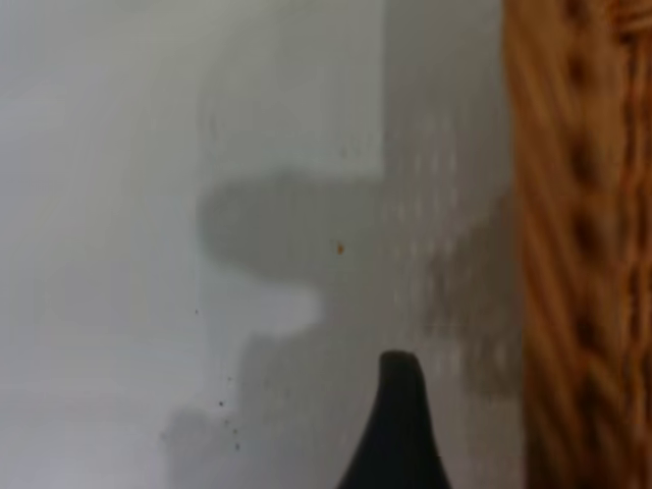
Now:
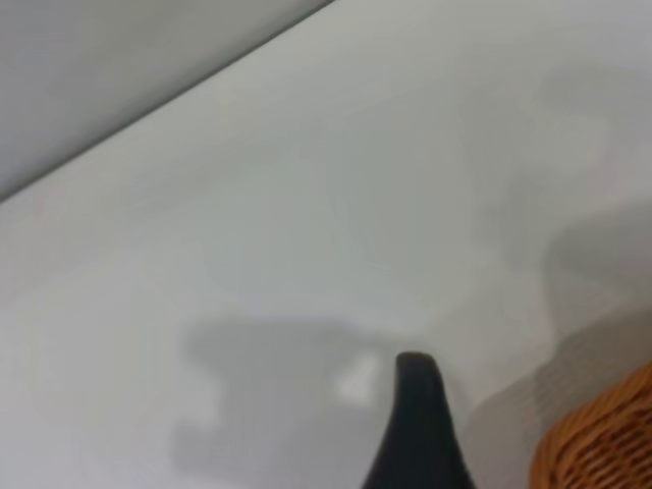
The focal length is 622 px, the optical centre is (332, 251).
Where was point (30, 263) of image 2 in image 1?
out of view
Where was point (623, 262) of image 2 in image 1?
out of view
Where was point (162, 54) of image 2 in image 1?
out of view
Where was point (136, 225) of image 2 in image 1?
out of view
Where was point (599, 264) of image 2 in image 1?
out of view
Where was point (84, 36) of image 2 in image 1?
out of view
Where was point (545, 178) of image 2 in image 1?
out of view
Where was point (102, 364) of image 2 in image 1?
out of view
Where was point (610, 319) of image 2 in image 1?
out of view
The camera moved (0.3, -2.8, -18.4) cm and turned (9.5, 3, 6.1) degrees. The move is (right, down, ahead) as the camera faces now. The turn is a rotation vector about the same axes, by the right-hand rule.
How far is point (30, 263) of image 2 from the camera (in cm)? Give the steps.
Same point in image 1: out of view, so can't triangulate
Estimated depth ≈ 37.1 cm
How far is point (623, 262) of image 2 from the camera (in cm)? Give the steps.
Same point in image 1: out of view, so can't triangulate
Estimated depth ≈ 39.0 cm
